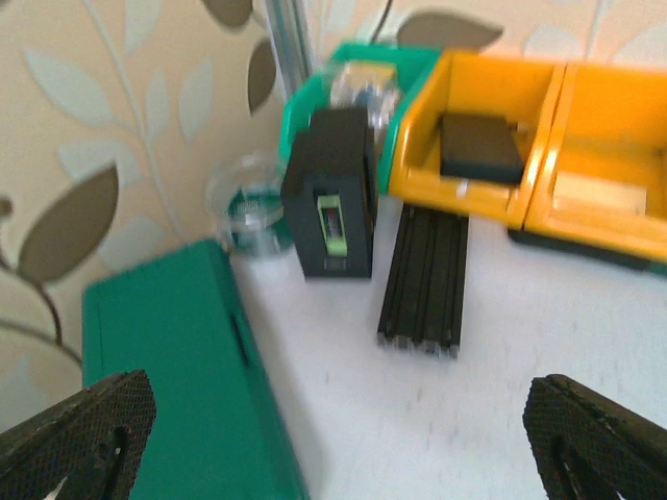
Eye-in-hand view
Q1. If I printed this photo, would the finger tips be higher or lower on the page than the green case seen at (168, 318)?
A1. Lower.

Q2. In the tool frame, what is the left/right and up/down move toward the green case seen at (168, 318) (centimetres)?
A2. Left: 13.0 cm, down: 10.1 cm.

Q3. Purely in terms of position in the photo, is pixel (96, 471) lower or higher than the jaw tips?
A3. Lower.

